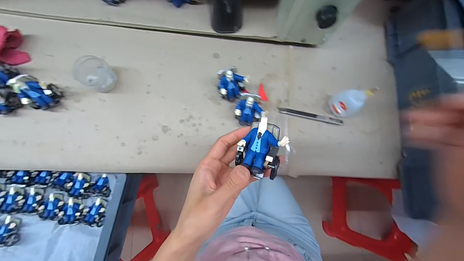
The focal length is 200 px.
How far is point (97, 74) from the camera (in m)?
0.326
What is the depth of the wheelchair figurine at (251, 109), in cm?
34.9
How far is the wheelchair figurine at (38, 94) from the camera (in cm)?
33.3
